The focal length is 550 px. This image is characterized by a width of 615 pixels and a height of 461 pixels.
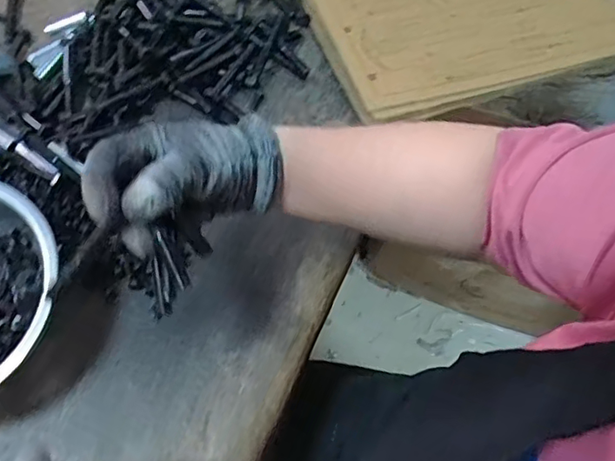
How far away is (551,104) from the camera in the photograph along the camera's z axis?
115.7cm

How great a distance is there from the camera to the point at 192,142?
320mm

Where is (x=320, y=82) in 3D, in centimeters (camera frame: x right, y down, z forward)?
(1.0, -15.0, 57.8)

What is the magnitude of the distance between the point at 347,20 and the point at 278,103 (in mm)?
122

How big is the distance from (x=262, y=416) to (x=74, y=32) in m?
0.421

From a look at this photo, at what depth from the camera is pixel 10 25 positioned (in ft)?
1.867

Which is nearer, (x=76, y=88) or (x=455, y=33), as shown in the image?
(x=76, y=88)

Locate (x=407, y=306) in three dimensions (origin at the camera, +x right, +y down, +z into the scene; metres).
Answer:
(0.223, 0.178, 1.273)

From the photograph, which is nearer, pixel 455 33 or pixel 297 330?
pixel 297 330

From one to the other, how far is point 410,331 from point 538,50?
75.7 cm

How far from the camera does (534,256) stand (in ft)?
1.041

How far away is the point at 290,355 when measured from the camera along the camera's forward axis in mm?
427

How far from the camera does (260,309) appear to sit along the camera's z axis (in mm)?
442

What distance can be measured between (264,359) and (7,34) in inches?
17.07

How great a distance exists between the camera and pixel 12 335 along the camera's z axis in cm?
39.4

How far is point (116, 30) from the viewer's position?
0.546 metres

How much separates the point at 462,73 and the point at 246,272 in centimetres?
30.0

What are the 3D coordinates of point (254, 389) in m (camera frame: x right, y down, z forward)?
(-0.042, 0.122, 0.409)

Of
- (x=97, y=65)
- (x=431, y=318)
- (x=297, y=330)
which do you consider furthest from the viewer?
(x=431, y=318)

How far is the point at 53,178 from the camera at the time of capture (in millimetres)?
444

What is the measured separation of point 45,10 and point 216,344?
42.2 centimetres

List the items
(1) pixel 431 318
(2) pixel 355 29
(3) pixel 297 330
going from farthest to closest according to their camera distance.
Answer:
(1) pixel 431 318, (2) pixel 355 29, (3) pixel 297 330
